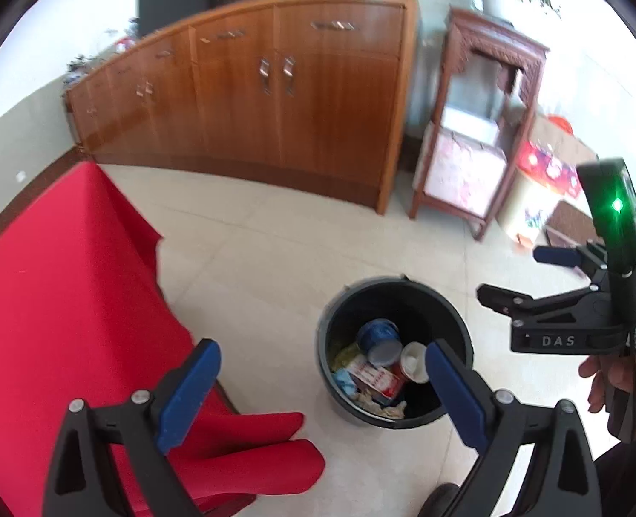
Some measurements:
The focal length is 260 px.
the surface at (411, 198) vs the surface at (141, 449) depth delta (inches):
38.6
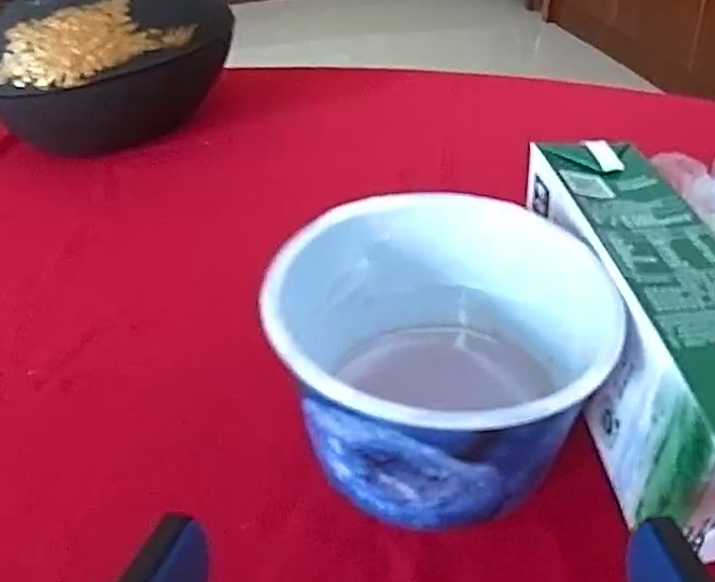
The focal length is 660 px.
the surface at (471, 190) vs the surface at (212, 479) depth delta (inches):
4.4
